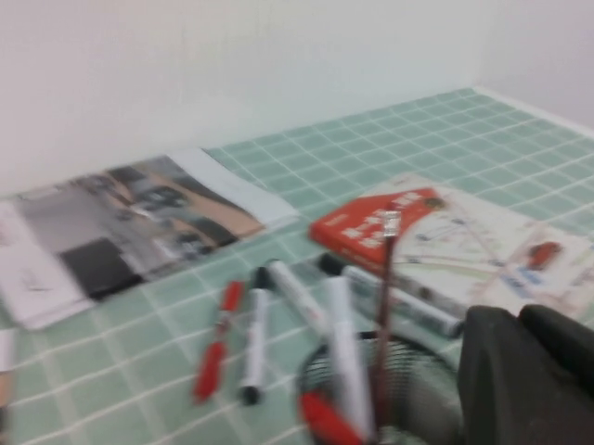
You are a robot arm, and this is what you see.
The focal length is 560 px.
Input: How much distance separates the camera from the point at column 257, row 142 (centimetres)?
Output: 77.1
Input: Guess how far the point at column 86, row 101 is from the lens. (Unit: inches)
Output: 24.8
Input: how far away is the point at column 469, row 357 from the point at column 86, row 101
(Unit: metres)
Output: 0.606
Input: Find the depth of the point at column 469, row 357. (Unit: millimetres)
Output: 111
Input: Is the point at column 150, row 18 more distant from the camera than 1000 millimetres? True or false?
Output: False.
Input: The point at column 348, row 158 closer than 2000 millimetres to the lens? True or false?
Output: True.
